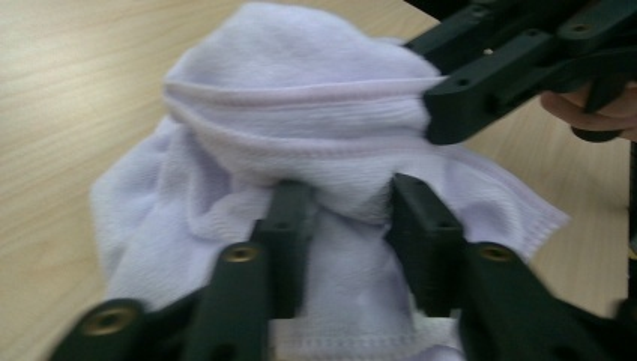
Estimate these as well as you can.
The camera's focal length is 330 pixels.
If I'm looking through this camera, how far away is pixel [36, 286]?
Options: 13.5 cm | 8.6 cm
13.5 cm
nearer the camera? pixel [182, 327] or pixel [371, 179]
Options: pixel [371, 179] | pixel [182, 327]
pixel [182, 327]
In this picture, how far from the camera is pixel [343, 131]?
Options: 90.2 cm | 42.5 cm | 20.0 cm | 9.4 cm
9.4 cm
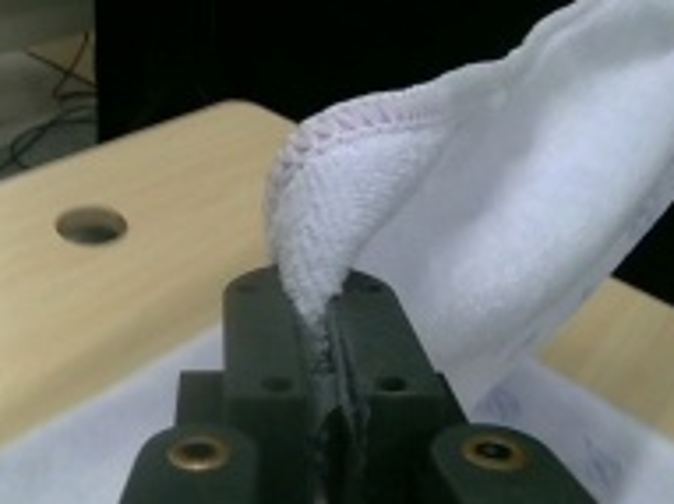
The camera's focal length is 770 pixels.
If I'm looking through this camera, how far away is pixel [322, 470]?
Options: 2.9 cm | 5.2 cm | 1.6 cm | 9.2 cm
9.2 cm
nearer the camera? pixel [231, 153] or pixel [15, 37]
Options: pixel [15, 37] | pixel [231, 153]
pixel [231, 153]
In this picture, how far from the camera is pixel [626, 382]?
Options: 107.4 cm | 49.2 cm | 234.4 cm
49.2 cm
